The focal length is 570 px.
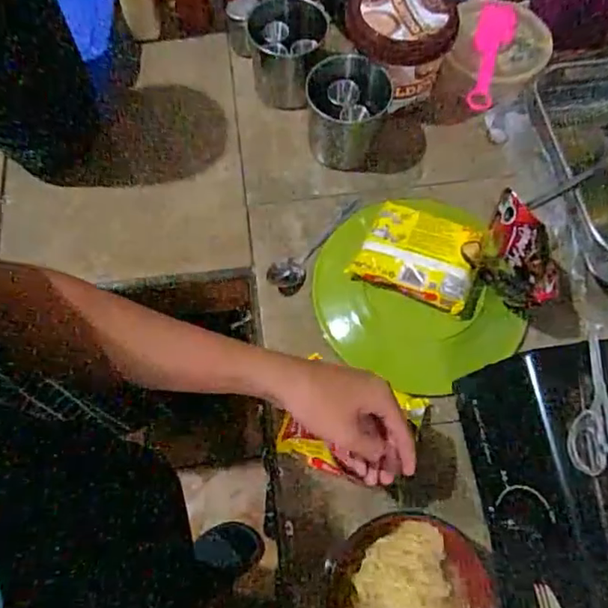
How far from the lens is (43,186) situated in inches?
29.39

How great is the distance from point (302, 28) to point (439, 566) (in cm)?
64.0

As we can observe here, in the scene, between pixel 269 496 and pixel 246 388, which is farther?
pixel 269 496

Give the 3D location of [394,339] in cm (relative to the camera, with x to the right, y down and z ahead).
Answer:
(11.9, 4.7, 74.9)

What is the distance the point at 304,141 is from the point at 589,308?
41.2 cm

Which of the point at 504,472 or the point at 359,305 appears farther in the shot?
the point at 359,305

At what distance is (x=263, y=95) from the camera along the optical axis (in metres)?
0.80

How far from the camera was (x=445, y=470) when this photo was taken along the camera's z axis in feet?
1.92

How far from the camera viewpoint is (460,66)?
2.287 feet

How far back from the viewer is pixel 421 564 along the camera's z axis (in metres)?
0.49

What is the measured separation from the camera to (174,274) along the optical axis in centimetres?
67.8

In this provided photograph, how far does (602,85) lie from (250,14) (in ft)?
1.56

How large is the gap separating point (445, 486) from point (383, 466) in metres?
0.12

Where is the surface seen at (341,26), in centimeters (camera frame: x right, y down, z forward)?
(4.6, -34.7, 71.2)

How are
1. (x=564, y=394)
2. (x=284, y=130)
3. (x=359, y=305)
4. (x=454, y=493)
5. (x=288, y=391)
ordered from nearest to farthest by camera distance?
(x=288, y=391), (x=564, y=394), (x=454, y=493), (x=359, y=305), (x=284, y=130)

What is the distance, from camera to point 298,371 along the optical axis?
17.71 inches

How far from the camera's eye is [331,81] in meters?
0.71

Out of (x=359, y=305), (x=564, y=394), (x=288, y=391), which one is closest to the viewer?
(x=288, y=391)

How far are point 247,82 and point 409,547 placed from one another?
63.7cm

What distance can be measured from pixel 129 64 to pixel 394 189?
446mm

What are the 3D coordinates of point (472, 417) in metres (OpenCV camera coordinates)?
(0.161, 0.108, 0.544)

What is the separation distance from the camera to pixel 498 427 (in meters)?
0.53

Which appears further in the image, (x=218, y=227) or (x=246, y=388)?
(x=218, y=227)
